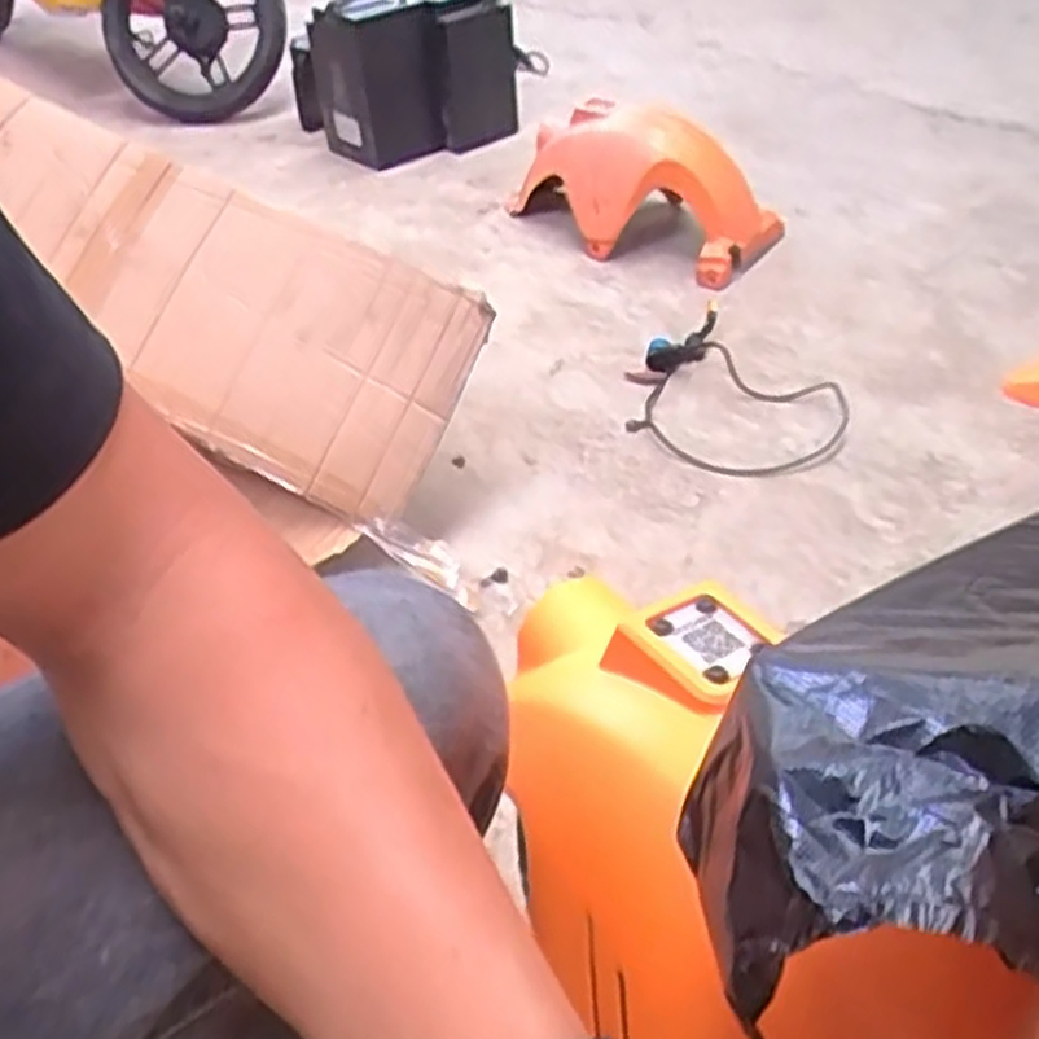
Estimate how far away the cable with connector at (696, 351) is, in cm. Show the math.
Endpoints: (649, 343), (829, 459)
True size ≈ 25.4 cm
Size in the image = √((829 - 649)² + (459 - 343)²) = 214 px
Focal length ≈ 1020 px
Depth = focal length × true size / size in the image = 1020 × 25.4 / 214 = 121.1 cm
